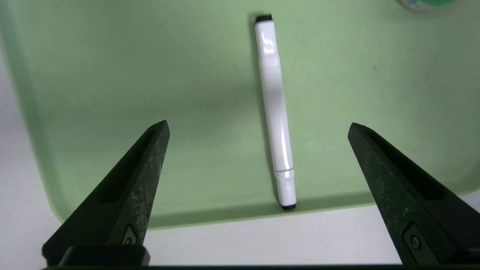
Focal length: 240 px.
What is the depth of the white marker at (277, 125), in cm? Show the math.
True size ≈ 15.1 cm
Opposite edges: (263, 14), (288, 209)
Size in pixels = √((288 − 263)² + (209 − 14)²) = 197 px
Depth = focal length × true size ÷ size in pixels = 240 × 15.1 ÷ 197 = 18.4 cm
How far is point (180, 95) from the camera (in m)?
0.189
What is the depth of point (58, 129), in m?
0.189
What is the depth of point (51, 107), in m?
0.184
